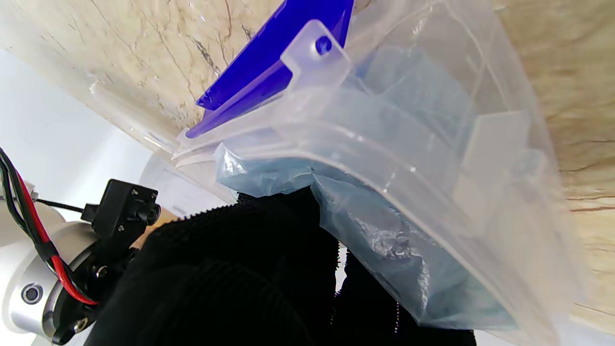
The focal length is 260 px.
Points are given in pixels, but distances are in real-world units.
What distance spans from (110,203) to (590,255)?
0.306 meters

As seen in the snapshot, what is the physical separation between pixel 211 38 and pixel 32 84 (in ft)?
5.475

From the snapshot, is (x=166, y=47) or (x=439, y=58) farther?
(x=166, y=47)

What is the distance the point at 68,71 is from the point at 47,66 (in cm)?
11.5

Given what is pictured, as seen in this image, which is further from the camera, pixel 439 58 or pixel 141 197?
pixel 141 197

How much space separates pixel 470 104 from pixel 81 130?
5.819ft

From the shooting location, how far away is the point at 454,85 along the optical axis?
8.9 centimetres

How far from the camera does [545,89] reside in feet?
0.278

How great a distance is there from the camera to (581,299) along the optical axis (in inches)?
7.83

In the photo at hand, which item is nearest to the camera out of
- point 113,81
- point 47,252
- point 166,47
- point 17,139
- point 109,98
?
point 47,252

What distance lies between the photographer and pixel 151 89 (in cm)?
29.8

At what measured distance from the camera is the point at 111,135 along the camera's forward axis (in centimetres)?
142.0

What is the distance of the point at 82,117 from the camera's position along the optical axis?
1362mm

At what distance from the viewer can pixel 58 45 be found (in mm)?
338

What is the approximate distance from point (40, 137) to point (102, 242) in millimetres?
1608

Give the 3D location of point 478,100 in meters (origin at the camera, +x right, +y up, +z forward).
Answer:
(0.062, 0.028, 0.091)

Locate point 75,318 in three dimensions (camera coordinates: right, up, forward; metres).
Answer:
(-0.148, -0.090, 0.170)

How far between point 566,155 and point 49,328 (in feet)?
0.944

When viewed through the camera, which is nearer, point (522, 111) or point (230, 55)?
point (522, 111)

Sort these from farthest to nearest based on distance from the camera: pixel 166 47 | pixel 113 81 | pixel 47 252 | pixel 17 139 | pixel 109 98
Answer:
pixel 17 139 → pixel 109 98 → pixel 113 81 → pixel 166 47 → pixel 47 252

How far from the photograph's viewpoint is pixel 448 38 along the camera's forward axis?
84 mm

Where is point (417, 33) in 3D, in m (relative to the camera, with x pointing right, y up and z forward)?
(0.038, 0.048, 0.085)

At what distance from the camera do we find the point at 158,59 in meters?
0.220
